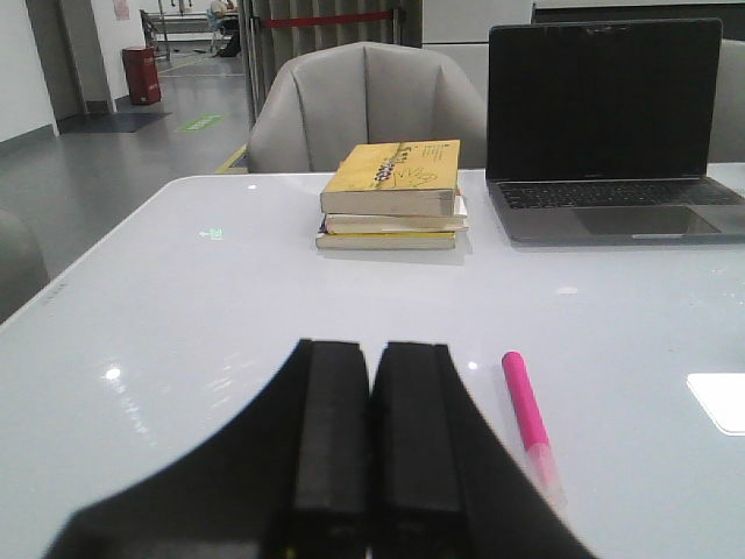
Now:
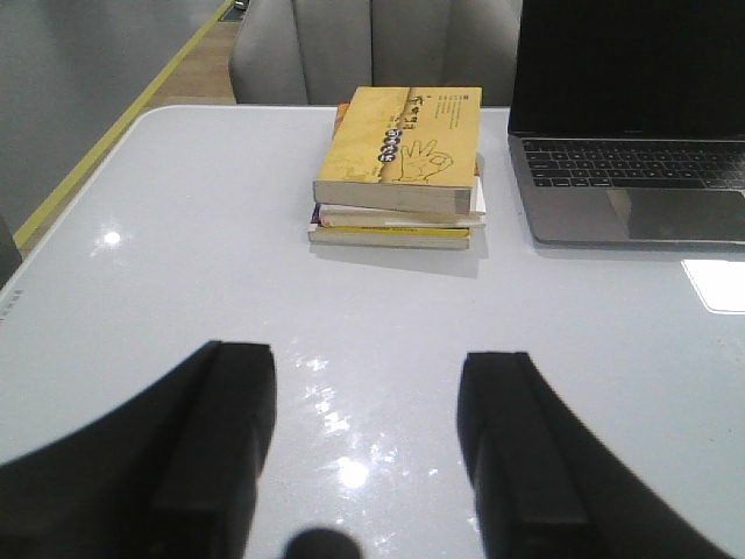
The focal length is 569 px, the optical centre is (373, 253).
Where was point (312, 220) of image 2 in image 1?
[319, 231]
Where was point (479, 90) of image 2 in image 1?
[457, 141]
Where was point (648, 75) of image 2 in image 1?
[598, 126]
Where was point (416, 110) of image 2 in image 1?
[405, 153]
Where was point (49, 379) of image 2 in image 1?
[90, 335]
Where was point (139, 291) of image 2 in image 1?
[168, 282]
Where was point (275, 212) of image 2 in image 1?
[286, 233]
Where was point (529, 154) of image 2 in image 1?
[504, 191]
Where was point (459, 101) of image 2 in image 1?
[441, 147]
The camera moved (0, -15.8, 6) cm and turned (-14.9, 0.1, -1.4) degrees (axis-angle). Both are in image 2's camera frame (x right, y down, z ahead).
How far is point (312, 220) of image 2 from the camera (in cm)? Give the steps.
In image 1: (319, 231)
Lens distortion: small
Without the rotation = (319, 231) rotated by (14.9, -0.1, 1.4) degrees = (318, 76)
Shift in y = 76 − 220 = -144 px
Pixels from centre = 76 − 253 = -177 px
Depth = (focal length × move down − pixels from centre × move ahead) / shift = (569 × (-15.8) − (-177) × 6) / (-144) = (-8990.2 − (-1062)) / (-144) = -7928.2 / (-144) = 55.1 cm
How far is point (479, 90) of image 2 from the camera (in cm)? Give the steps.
In image 1: (457, 141)
Lens distortion: small
Without the rotation = (457, 141) rotated by (14.9, -0.1, 1.4) degrees = (468, -23)
Shift in y = -23 − 90 = -113 px
Pixels from centre = -23 − 253 = -276 px
Depth = (focal length × move down − pixels from centre × move ahead) / shift = (569 × (-15.8) − (-276) × 6) / (-113) = (-8990.2 − (-1656)) / (-113) = -7334.2 / (-113) = 64.9 cm
